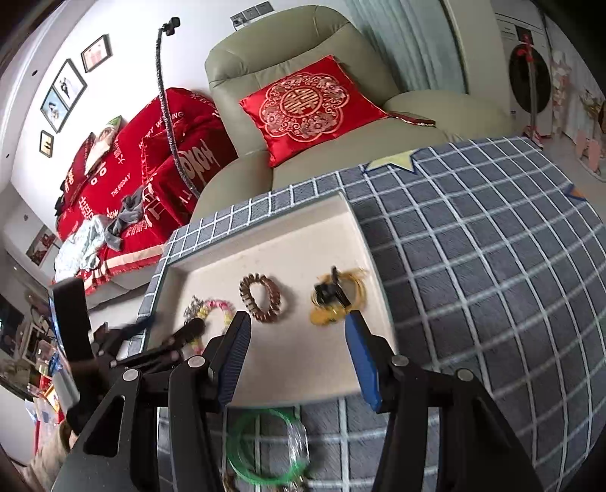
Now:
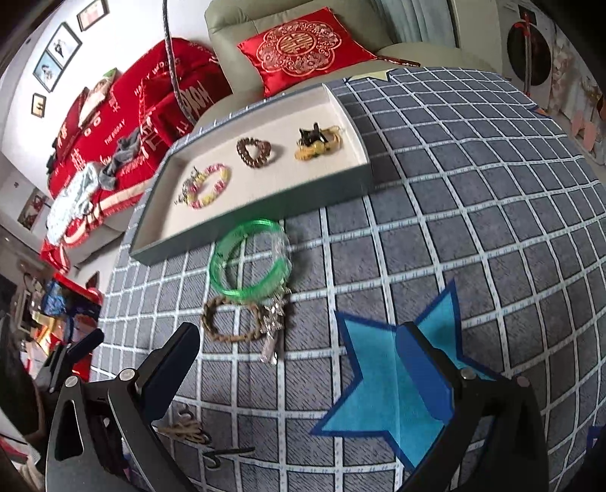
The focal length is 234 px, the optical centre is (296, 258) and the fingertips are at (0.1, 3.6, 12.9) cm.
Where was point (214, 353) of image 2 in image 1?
out of view
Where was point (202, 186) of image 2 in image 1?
[205, 324]
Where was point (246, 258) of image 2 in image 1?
[262, 438]
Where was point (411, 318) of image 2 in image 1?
out of view
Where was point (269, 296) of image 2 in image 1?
[287, 481]
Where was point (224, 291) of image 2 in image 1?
[242, 472]
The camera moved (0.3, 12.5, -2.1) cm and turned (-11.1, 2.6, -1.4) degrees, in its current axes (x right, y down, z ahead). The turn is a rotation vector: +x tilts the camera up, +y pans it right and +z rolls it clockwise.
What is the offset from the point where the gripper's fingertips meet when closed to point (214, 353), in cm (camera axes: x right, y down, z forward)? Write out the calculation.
Same point in image 1: out of view, so can't triangulate
Depth ~ 17.6 cm
Right of the camera ~ -6.9 cm
Down from the camera ~ 8.0 cm
From the fingertips = (right, down, depth) - fingertips = (-6.9, 8.0, 17.6) - (0.1, 3.6, 12.9) = (-7.0, 4.4, 4.7) cm
Would closing now pinch that exact spot? no
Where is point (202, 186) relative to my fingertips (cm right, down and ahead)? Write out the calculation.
Same point in image 1: (205, 324)
Lens distortion: too large to triangulate
Depth ~ 29.2 cm
Right of the camera ~ -13.0 cm
Down from the camera ~ -9.9 cm
From the fingertips = (right, down, depth) - fingertips = (-13.0, -9.9, 29.2) - (0.1, 3.6, 12.9) = (-13.1, -13.5, 16.3) cm
Would closing now pinch that exact spot? no
